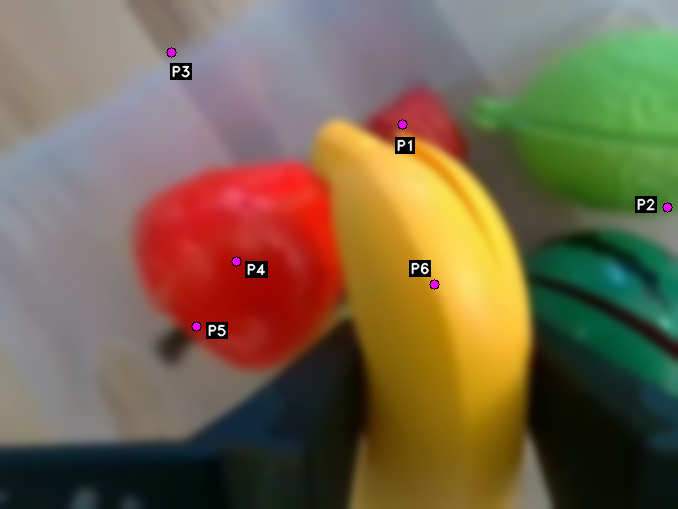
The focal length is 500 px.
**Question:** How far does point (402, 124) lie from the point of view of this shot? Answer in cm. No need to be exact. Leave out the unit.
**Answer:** 14

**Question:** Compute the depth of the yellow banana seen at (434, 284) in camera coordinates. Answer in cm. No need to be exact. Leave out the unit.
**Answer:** 8

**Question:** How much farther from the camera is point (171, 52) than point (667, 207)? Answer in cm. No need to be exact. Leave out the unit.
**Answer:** 6

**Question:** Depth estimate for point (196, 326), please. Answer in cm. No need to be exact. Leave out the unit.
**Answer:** 13

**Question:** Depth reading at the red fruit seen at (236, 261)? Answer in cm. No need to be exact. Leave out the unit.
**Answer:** 13

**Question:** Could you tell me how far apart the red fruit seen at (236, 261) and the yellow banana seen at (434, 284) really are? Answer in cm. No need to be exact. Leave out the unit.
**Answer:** 6

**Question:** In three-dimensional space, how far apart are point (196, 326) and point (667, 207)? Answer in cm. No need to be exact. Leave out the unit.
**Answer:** 13

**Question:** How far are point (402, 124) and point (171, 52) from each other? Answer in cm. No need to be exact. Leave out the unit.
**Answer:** 9

